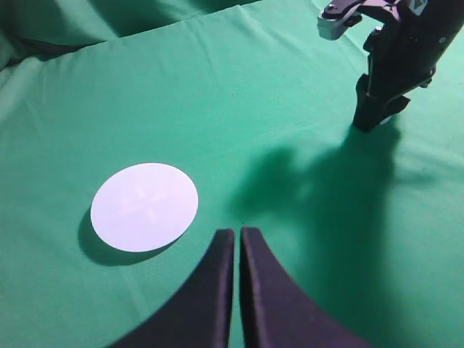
### How wide does the hand have to open to take the round white plate at x=146, y=206, in metres?
Probably around 0.119 meters.

